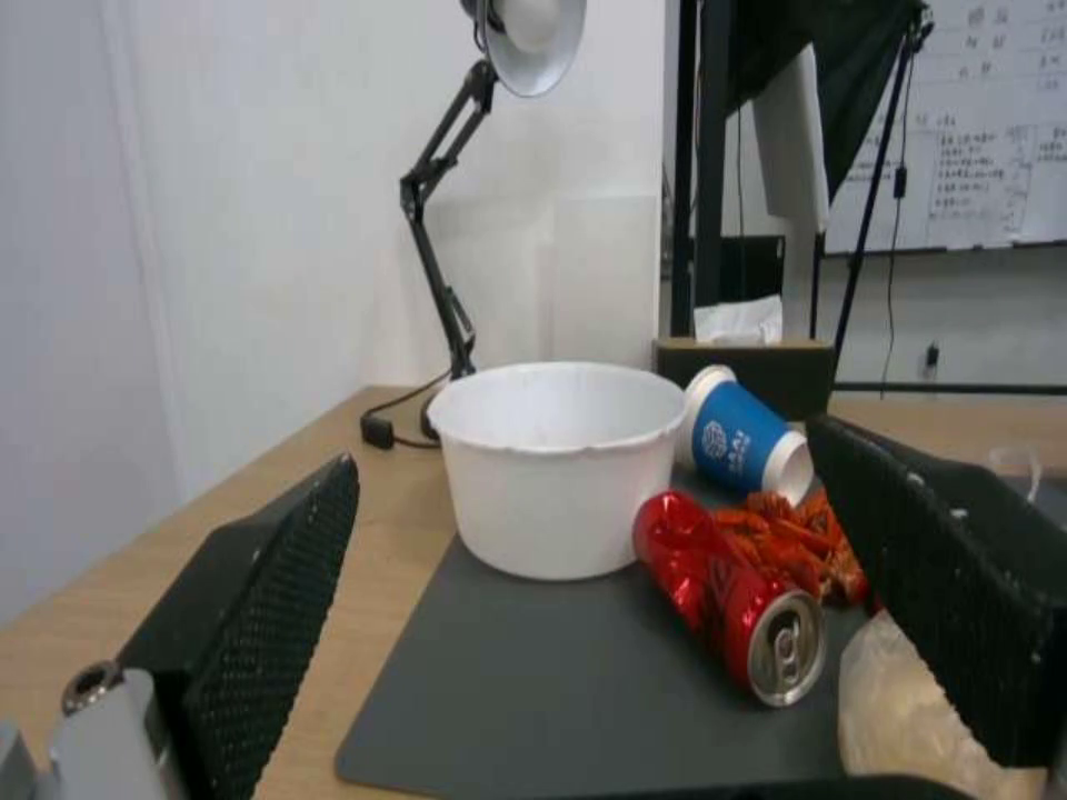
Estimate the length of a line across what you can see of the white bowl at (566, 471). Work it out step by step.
True size ≈ 17.4 cm
Opposite edges: (447, 471), (669, 471)
Size in the image = 669 - 447 = 222 px
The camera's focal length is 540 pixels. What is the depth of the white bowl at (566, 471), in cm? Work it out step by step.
Distance = focal length * true size / size in the image = 540 * 17.4 / 222 = 42.3 cm
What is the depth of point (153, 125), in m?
0.918
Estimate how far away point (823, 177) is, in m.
1.184
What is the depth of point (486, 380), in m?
0.563
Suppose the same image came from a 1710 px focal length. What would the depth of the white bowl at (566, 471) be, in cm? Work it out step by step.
Distance = focal length * true size / size in the image = 1710 * 17.4 / 222 = 134.0 cm
